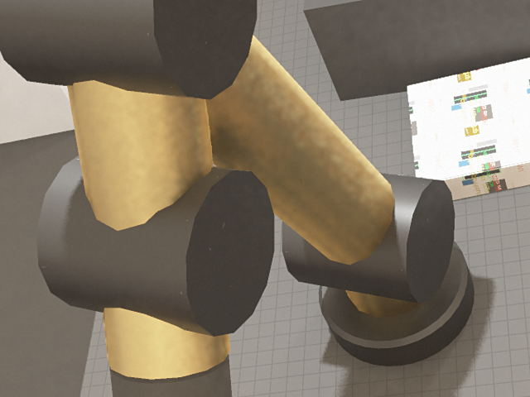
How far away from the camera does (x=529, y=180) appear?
38.72 inches

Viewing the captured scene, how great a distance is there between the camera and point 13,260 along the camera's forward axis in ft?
7.064

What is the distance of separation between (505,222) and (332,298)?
162mm

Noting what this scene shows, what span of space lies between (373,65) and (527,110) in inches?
6.18

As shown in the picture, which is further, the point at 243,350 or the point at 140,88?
the point at 243,350

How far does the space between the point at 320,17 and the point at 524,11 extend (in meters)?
0.179

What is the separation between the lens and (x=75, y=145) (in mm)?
2300

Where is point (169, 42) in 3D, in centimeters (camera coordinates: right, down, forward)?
(-4.4, -7.2, 54.0)

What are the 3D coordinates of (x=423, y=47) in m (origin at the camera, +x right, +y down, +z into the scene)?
(0.144, -0.137, 1.058)

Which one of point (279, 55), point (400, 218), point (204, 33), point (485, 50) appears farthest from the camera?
point (279, 55)

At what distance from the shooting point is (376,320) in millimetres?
909

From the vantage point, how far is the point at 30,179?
2.281 meters

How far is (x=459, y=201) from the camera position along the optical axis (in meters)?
1.001

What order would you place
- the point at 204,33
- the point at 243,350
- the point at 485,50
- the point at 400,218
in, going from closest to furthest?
1. the point at 204,33
2. the point at 400,218
3. the point at 243,350
4. the point at 485,50

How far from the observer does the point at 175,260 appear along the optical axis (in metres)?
0.604

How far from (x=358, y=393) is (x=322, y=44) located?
333 millimetres

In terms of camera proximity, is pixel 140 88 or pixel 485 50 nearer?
pixel 140 88

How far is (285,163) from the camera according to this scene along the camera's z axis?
27.53 inches

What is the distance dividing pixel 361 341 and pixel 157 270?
1.076 ft

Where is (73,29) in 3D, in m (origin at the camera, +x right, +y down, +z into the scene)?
(-0.091, -0.080, 0.553)

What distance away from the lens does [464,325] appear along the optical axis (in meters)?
0.916

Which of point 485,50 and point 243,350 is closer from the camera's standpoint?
point 243,350

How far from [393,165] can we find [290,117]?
15.20 inches
